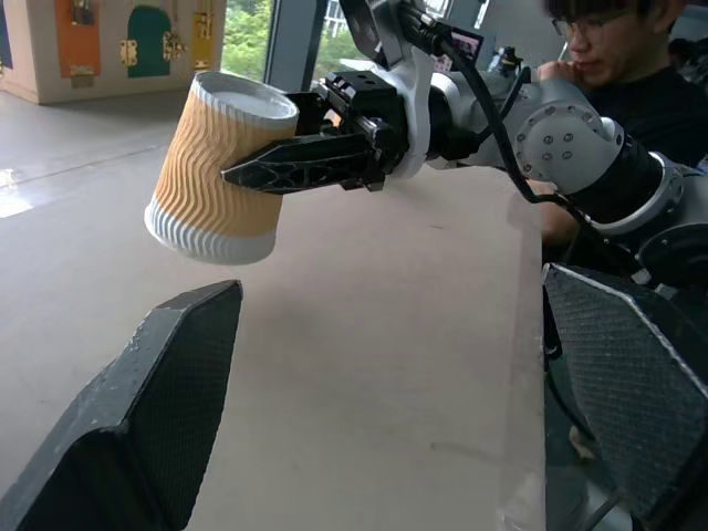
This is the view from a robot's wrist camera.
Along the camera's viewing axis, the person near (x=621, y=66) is 78 centimeters out.
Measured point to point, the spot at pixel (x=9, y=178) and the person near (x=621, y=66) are 92 centimeters apart.
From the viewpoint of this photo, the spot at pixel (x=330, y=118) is 26 centimeters away.
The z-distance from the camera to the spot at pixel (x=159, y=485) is 6 centimeters.
